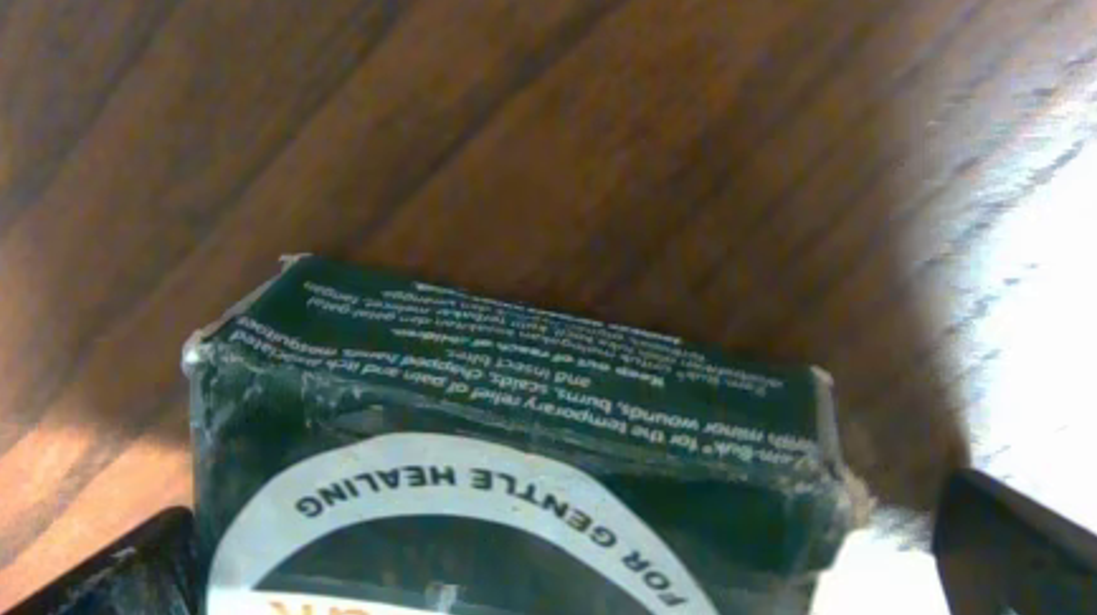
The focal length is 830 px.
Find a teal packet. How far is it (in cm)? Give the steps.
Location: (523, 499)
Edge pixels: (196, 490), (842, 490)
Apparent size = 842 - 196 = 646 px
True size ≈ 6.0 cm
Depth = focal length × true size / apparent size = 830 × 6.0 / 646 = 7.7 cm
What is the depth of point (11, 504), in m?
0.12
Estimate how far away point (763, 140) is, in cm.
8.5
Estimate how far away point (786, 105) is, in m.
0.08
